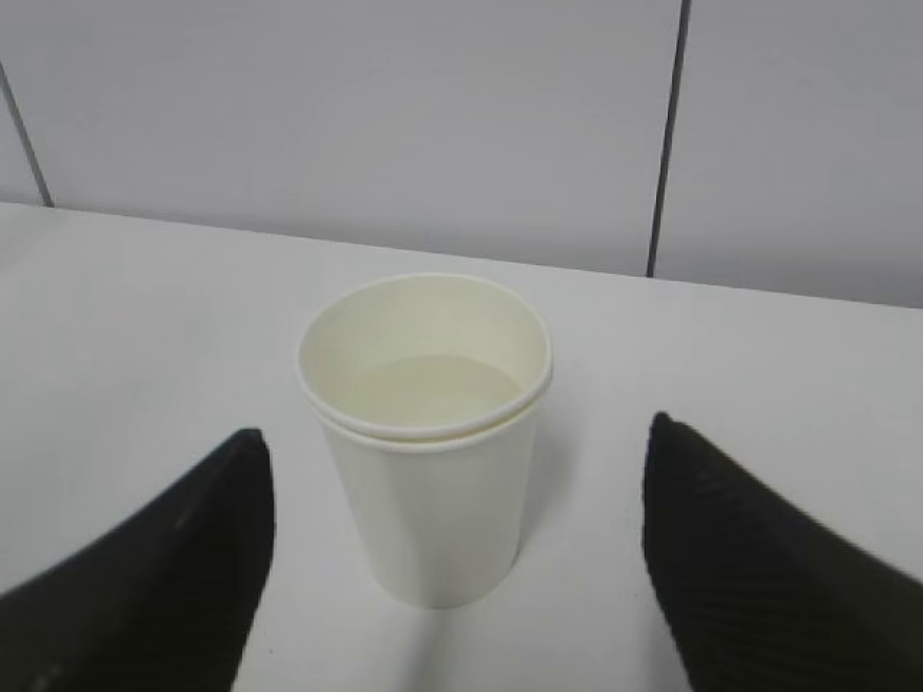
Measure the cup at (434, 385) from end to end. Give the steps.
Actual span ~ 10.3 cm
Endpoints: (393, 279), (506, 572)
Span in pixels = sqrt((506 - 393)**2 + (572 - 279)**2) = 314 px
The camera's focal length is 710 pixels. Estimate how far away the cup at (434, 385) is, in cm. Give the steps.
Distance from the camera = focal length * actual span / span in pixels = 710 * 10.3 / 314 = 23.3 cm
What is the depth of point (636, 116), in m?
0.353
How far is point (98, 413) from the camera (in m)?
0.315
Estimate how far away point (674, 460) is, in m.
0.105
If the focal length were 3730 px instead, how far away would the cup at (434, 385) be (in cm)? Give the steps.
Distance from the camera = focal length * actual span / span in pixels = 3730 * 10.3 / 314 = 122.4 cm
